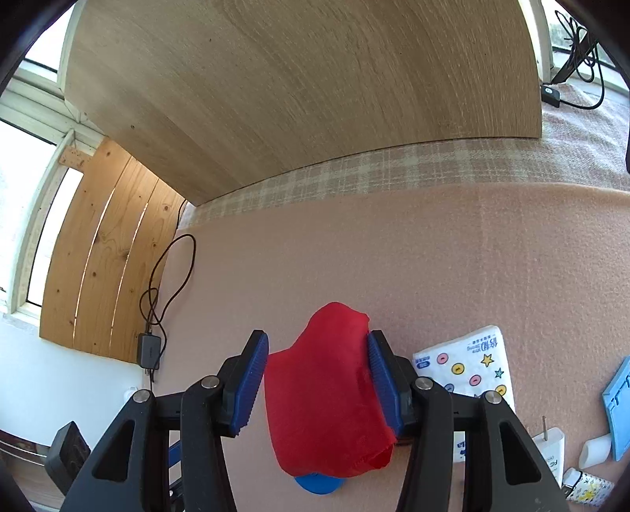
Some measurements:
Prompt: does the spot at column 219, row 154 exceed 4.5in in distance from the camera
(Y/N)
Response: Y

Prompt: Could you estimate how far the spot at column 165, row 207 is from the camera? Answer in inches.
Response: 18.0in

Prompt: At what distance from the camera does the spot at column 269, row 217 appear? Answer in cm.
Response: 27.8cm

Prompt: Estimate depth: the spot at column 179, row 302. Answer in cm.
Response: 36.7cm

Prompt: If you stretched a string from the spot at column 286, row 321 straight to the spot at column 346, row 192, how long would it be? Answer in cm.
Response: 13.4cm

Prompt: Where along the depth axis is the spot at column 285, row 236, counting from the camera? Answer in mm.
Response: 251mm

